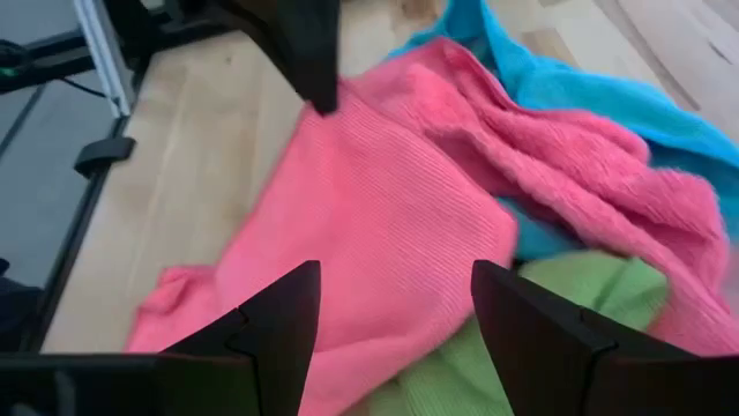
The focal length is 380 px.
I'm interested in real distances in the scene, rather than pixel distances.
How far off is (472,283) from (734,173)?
19.7cm

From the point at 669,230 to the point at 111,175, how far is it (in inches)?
16.66

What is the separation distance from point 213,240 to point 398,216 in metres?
0.17

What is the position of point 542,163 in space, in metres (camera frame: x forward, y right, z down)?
(0.200, 0.094, -0.025)

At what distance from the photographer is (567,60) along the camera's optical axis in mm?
302

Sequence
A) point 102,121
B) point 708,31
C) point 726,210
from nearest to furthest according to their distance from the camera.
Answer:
point 726,210 → point 708,31 → point 102,121

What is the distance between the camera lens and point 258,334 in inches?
2.47

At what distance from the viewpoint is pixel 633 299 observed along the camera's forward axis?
0.478ft

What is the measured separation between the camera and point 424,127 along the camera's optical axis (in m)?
0.23

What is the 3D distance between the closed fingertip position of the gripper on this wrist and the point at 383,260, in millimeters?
70

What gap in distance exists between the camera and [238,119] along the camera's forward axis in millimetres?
354

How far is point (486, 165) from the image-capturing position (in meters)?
0.21

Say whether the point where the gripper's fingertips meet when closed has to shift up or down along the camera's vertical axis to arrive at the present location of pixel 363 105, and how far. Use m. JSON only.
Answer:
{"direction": "up", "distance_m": 0.077}

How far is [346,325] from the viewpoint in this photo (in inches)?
6.91

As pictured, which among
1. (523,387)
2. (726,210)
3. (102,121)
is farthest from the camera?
(102,121)

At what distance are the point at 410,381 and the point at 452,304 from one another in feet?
0.14

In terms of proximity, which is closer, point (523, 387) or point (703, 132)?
point (523, 387)

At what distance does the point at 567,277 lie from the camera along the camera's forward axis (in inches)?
5.92

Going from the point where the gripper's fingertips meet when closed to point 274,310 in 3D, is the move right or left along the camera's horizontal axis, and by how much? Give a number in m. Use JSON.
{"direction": "left", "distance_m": 0.028}

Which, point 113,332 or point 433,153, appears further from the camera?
point 113,332

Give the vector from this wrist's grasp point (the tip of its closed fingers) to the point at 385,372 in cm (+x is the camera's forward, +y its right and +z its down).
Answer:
(5.2, -0.2, 5.1)

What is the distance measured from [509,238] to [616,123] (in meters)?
0.11

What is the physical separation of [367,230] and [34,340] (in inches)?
10.65

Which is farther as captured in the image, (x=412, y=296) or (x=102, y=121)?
(x=102, y=121)

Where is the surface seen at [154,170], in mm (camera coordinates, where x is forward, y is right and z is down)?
(342, -195, -37)

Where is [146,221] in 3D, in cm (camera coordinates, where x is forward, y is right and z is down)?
(31.0, -18.4, 0.9)

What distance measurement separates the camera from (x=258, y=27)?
190mm
